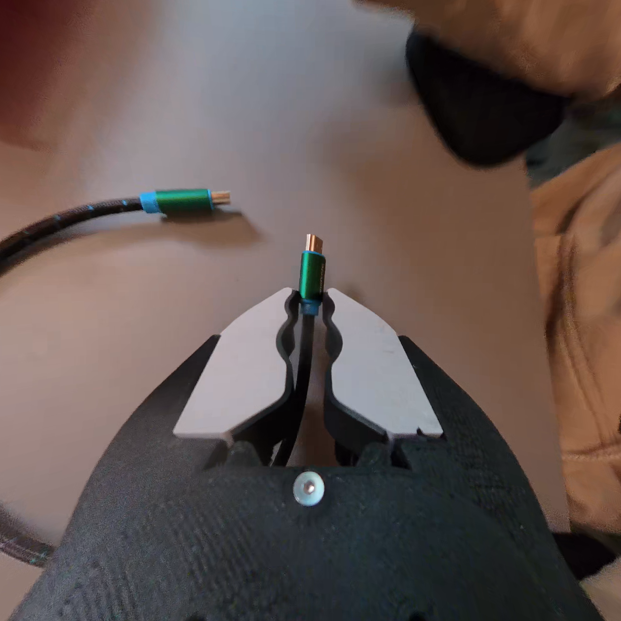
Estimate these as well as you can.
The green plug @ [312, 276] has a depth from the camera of 12.8 cm.
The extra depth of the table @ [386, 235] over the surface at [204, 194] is 4.9 cm.
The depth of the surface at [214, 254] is 15.0 cm.
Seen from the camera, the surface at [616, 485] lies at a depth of 23.6 cm.
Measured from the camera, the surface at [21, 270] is 12.3 cm away.
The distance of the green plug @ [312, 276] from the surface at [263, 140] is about 10.1 cm.
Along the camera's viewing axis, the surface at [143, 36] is 14.6 cm out.
